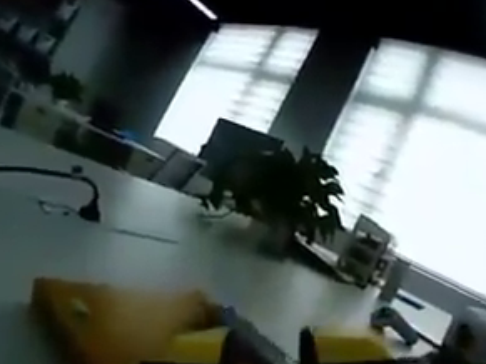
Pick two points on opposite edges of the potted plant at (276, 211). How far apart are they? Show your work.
Physical size ≈ 33.1 cm
Edge pixels: (261, 153), (286, 247)
Size in the image = √((286 - 261)² + (247 - 153)²) = 97 px
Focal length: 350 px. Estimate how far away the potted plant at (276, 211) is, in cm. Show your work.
Depth = focal length · physical size / size in the image = 350 · 33.1 / 97 = 119.4 cm
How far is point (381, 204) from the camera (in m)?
2.798
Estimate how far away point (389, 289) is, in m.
1.314
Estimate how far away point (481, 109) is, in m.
2.484
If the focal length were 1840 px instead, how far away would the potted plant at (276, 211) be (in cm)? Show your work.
Depth = focal length · physical size / size in the image = 1840 · 33.1 / 97 = 627.9 cm
